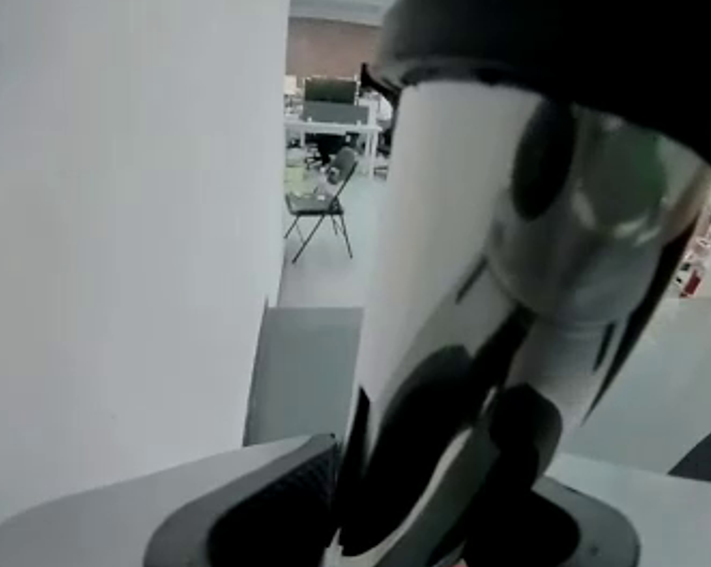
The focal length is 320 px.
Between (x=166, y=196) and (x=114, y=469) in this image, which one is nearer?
(x=114, y=469)

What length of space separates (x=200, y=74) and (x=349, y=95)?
147.31 inches

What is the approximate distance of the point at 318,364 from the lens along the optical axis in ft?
4.171

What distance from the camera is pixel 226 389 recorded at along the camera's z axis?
0.756 metres

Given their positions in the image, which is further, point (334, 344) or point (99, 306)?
point (334, 344)

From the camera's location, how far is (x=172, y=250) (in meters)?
0.467

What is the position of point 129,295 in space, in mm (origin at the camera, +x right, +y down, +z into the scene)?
(-263, 15, 344)

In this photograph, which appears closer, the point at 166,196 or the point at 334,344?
the point at 166,196

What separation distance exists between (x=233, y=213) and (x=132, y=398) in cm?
60.3

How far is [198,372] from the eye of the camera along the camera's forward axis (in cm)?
56.5

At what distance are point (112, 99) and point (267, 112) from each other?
3.921ft

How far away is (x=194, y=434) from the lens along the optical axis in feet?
1.678

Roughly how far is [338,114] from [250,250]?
10.910ft

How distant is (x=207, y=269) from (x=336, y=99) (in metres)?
3.788

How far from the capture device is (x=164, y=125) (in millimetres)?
400

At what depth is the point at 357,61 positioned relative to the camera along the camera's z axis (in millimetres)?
5530

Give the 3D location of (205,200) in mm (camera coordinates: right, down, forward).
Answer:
(-300, -162, 611)

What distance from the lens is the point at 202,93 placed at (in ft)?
1.741

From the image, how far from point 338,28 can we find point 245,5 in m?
6.127

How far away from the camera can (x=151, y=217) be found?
392mm

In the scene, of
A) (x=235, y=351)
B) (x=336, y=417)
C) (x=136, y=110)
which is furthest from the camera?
(x=336, y=417)

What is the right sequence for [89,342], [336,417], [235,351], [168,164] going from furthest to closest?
1. [336,417]
2. [235,351]
3. [168,164]
4. [89,342]

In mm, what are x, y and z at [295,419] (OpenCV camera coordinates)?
(-207, 460, 1051)
